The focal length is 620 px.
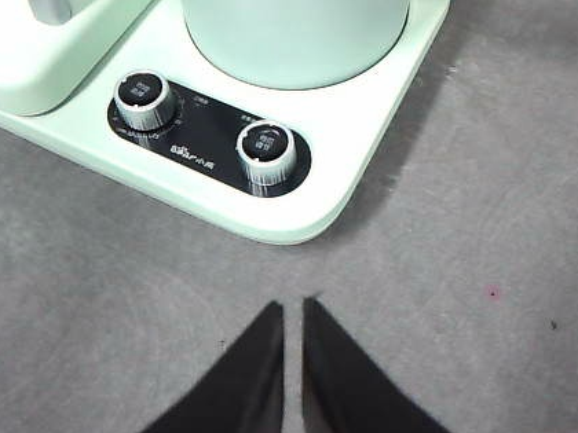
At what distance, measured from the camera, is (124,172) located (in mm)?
371

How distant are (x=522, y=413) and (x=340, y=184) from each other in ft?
0.521

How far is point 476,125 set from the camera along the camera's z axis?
1.430 feet

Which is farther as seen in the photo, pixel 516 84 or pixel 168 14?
pixel 516 84

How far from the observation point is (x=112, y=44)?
0.403 metres

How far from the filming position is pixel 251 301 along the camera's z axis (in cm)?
38.5

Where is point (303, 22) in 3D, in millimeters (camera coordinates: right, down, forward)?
(8, -107, 335)

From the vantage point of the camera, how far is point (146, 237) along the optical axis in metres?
0.408

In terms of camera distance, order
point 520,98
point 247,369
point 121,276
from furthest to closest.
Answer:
point 520,98 → point 121,276 → point 247,369

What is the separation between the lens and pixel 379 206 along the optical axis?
41.0 centimetres

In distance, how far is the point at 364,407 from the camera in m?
0.083

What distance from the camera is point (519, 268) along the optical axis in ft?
1.266

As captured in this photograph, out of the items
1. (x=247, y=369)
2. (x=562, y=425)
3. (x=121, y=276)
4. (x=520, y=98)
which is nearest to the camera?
(x=247, y=369)

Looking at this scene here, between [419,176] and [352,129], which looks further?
[419,176]

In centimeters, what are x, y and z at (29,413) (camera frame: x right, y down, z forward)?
(-14.6, 11.1, 36.1)

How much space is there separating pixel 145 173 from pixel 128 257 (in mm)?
66

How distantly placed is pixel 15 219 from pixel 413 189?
10.51 inches

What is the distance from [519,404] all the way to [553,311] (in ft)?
0.198

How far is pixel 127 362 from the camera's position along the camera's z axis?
1.218 ft

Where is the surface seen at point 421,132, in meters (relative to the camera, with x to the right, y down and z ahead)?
(0.094, -0.059, 0.435)

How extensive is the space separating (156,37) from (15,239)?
0.534 feet

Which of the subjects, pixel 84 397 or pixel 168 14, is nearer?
pixel 84 397

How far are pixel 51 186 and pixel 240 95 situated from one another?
0.493ft
